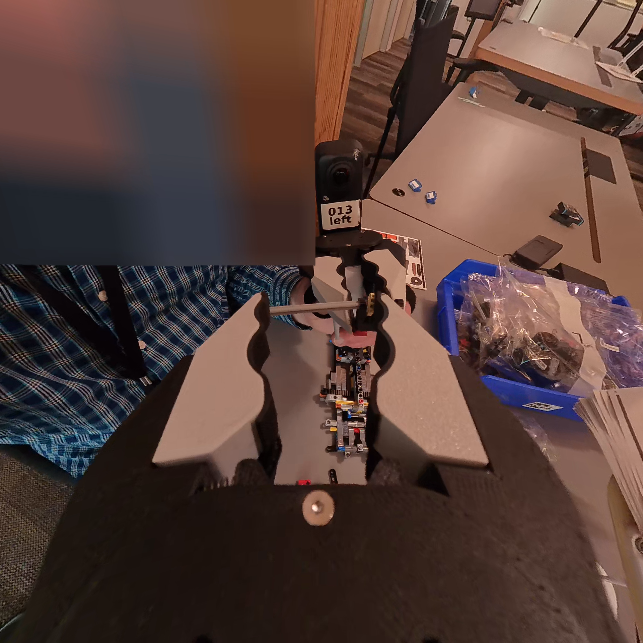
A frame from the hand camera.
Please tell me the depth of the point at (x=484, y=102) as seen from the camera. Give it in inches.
Roughly 47.4 in.
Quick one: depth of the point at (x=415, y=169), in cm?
Depth: 79.7 cm.
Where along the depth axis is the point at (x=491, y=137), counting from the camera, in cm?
It's about 101.0 cm away.
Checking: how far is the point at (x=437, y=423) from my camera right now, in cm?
It's roughly 6.9 cm from the lens.
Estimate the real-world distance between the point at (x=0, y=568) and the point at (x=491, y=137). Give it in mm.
2100 mm or so.
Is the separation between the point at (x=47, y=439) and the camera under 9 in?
nope
